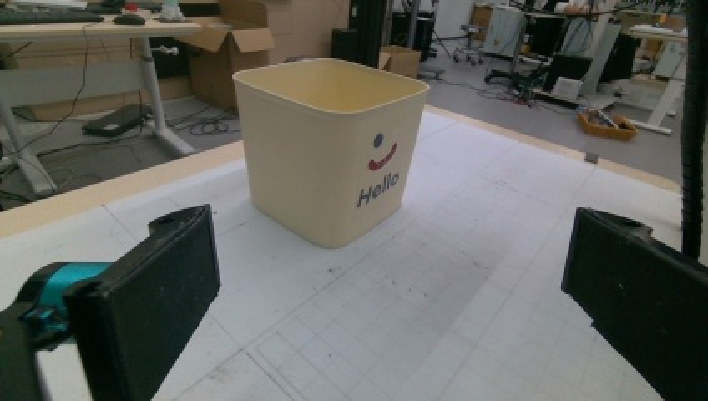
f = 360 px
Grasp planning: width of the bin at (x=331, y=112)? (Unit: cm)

About 18.1 centimeters, judging by the image.

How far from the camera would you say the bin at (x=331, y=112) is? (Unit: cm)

Roughly 29.1 centimeters.

